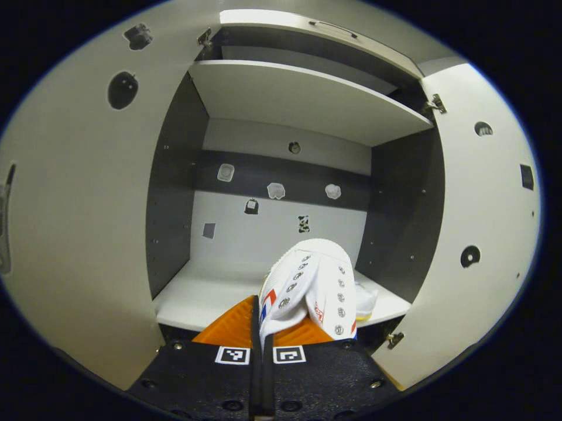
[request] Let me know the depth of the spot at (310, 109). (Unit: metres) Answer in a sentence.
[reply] Looking through the camera, the spot at (310, 109) is about 0.363 m away.
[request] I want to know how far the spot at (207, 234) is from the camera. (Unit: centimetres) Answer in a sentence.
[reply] The z-distance from the camera to the spot at (207, 234) is 47.0 cm.
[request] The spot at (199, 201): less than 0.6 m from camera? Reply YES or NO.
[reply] YES
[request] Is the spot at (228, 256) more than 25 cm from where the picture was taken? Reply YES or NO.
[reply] YES
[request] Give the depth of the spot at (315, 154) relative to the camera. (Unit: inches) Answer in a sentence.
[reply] In camera coordinates, the spot at (315, 154) has a depth of 19.3 in.
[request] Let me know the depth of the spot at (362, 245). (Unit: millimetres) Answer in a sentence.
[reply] The spot at (362, 245) sits 535 mm from the camera.
